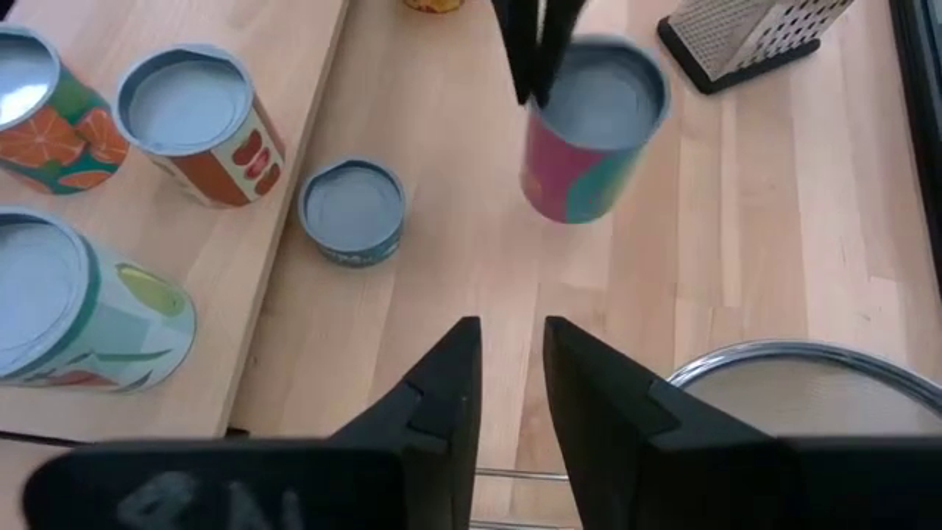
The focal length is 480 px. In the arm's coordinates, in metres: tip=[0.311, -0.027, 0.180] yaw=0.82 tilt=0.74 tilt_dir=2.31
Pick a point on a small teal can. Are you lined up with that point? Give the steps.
Small teal can: pixel (351, 199)
Where the gripper would land if lowered vertically: (462, 413)
Offset right in the image ≈ -0.073 m
Offset up in the image ≈ 0.126 m
Image right, in the arm's axes = (cos(yaw), sin(yaw)) = (cos(0.82), sin(0.82)) = (0.682, 0.731)
Image up, in the arm's axes = (-sin(yaw), cos(yaw)) = (-0.731, 0.682)
Move = offset right * image right + offset up * image up = -0.073 * (0.682, 0.731) + 0.126 * (-0.731, 0.682) = (-0.142, 0.033) m
Target = tip + move = (0.311, -0.027) + (-0.142, 0.033) = (0.169, 0.006) m
Length of the move = sqrt((-0.142)^2 + 0.033^2) = 0.146 m
Lined up (within 0.02 m)? 0.146 >= 0.02, so no
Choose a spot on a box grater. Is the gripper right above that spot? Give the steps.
Box grater: pixel (730, 39)
Where the gripper would land if lowered vertically: (462, 413)
Offset right in the image ≈ 0.194 m
Offset up in the image ≈ 0.262 m
Image right, in the arm's axes = (cos(yaw), sin(yaw)) = (cos(0.82), sin(0.82)) = (0.682, 0.731)
Image up, in the arm's axes = (-sin(yaw), cos(yaw)) = (-0.731, 0.682)
Move = offset right * image right + offset up * image up = 0.194 * (0.682, 0.731) + 0.262 * (-0.731, 0.682) = (-0.059, 0.320) m
Target = tip + move = (0.311, -0.027) + (-0.059, 0.320) = (0.252, 0.293) m
Length of the move = sqrt((-0.059)^2 + 0.320^2) = 0.325 m
Lined up (within 0.02 m)? 0.325 >= 0.02, so no
